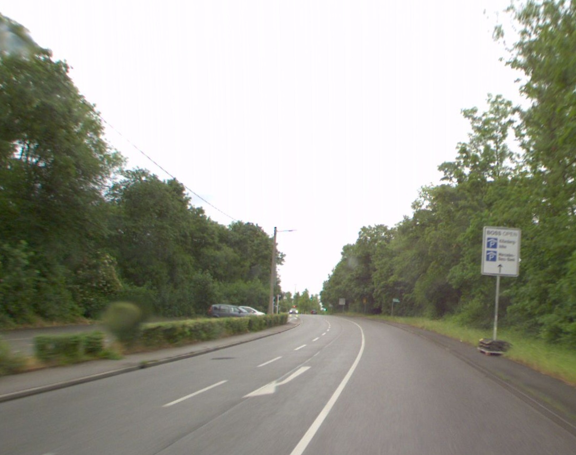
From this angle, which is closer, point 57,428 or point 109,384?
point 57,428

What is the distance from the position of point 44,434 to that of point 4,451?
2.67 ft

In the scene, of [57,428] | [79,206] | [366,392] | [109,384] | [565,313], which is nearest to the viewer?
[57,428]

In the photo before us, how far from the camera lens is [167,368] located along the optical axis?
14.7m

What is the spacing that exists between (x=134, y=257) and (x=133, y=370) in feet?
141

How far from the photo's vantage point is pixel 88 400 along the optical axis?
9697 millimetres

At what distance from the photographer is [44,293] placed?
36.8 meters

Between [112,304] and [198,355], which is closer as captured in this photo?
[198,355]

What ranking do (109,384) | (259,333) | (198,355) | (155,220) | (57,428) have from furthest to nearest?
1. (155,220)
2. (259,333)
3. (198,355)
4. (109,384)
5. (57,428)

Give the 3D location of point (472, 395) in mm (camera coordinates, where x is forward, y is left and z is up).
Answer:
(8288, -3239, -2883)

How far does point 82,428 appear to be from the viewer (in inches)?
289

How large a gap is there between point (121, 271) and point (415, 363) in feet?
147

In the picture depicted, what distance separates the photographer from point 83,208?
42.0 m

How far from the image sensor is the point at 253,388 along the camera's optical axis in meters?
10.3

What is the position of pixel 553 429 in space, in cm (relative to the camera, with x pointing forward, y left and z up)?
(555, -326, -244)

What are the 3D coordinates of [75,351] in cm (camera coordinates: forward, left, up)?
(1493, 543, -334)

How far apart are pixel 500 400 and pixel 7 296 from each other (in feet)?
100

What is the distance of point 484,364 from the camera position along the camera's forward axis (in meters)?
12.1

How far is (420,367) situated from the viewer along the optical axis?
42.4ft

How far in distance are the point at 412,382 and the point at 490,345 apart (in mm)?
6195

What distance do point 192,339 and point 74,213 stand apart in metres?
20.1

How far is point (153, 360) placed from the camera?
1591 cm

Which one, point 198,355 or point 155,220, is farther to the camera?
point 155,220
